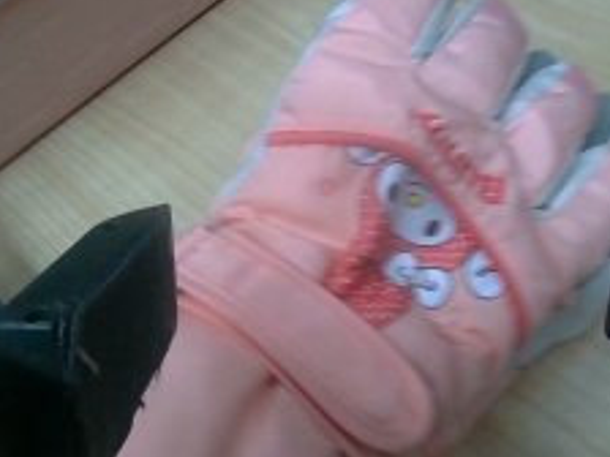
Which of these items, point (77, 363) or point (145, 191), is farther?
point (145, 191)

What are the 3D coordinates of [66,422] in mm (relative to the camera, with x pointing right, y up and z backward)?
(-27, -22, -68)

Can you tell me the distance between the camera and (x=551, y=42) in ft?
0.895

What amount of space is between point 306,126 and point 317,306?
1.88 inches

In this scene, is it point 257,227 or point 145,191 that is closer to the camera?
point 257,227

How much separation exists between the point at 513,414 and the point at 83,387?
0.525 feet

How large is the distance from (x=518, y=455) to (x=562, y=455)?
13mm

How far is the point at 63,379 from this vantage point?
0.218 feet

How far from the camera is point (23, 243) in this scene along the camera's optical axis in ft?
0.900

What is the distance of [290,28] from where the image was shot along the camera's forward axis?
12.46 inches

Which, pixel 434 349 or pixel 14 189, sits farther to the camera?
pixel 14 189

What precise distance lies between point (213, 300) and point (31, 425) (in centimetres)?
7.1

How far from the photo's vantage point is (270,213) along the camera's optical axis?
15.4cm

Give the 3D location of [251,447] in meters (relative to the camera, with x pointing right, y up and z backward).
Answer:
(-0.012, -0.048, -0.132)

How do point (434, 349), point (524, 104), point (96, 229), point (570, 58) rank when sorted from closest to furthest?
point (96, 229) < point (434, 349) < point (524, 104) < point (570, 58)

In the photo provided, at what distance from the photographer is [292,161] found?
15.4cm

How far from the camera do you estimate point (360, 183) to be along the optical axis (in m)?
0.149

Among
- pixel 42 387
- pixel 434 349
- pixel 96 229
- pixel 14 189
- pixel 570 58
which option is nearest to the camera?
pixel 42 387

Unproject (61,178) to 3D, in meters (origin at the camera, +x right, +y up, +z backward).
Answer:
(-0.117, 0.024, -0.291)

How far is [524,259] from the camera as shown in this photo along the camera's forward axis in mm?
149

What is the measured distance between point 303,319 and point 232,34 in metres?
0.230

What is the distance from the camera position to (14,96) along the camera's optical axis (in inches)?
11.10

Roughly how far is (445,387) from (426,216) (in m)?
0.043
